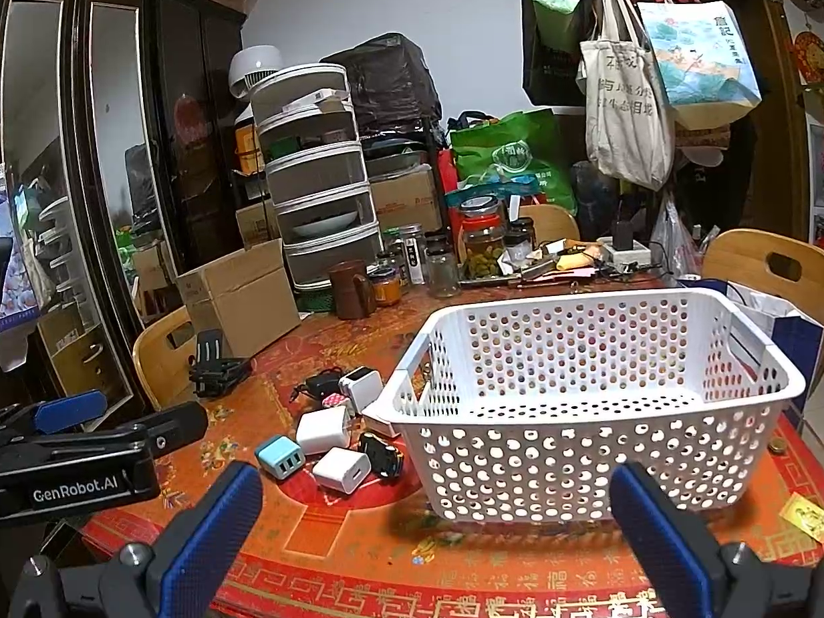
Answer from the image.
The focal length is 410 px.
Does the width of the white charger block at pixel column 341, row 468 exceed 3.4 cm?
yes

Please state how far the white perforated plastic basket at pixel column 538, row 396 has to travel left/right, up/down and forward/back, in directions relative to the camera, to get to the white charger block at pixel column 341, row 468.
21.1 cm to the left / 6.3 cm down / 7.6 cm back

